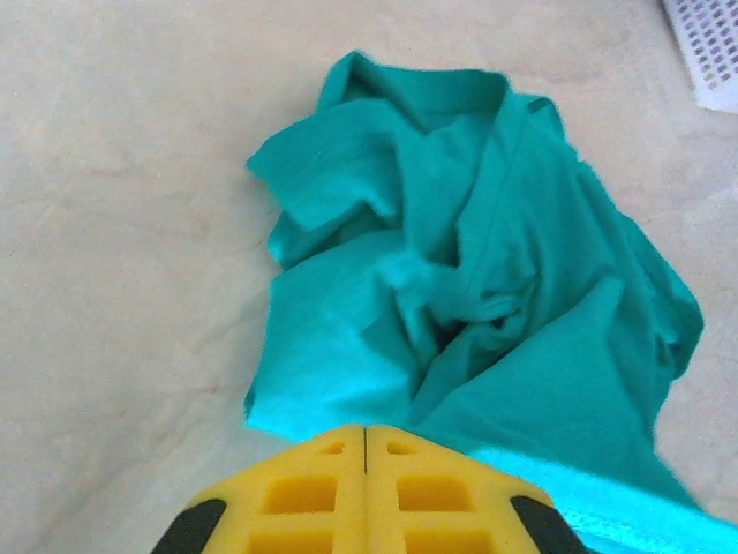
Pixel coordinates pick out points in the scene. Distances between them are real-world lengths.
[INFO] est. distance the spot at pixel 129,397 to the spot at pixel 546,44: 40.8 cm.
[INFO] closer to viewer the spot at pixel 279,428 vs the spot at pixel 546,44: The spot at pixel 279,428.
[INFO] depth reading for the spot at pixel 341,462: 7.4 cm.
[INFO] the spot at pixel 279,428 distance from the spot at pixel 341,462: 11.2 cm.
[INFO] direct distance the spot at pixel 518,456–the spot at pixel 511,100: 17.1 cm.
